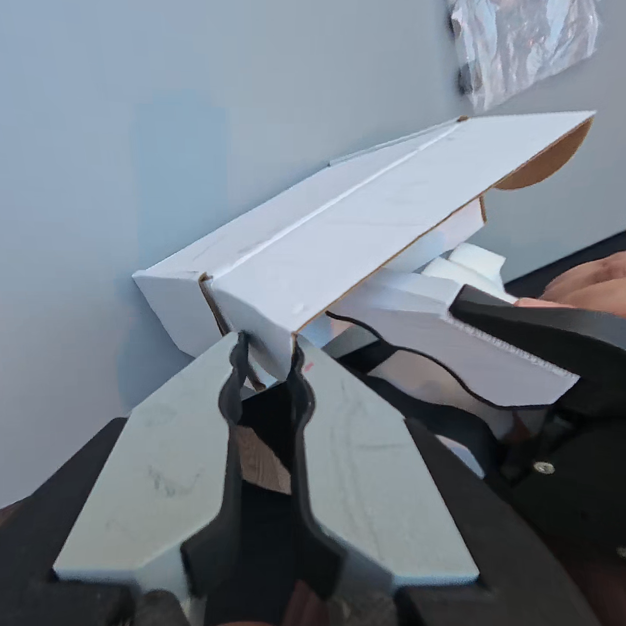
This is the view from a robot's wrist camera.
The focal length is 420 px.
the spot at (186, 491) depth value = 7 cm
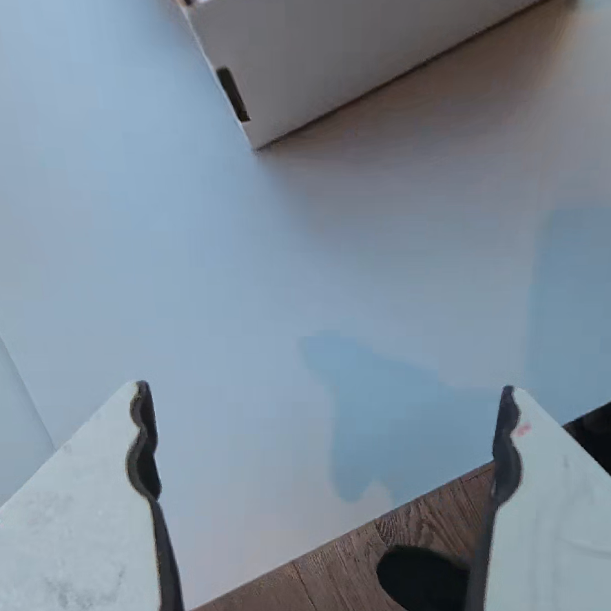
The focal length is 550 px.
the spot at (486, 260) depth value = 24 cm
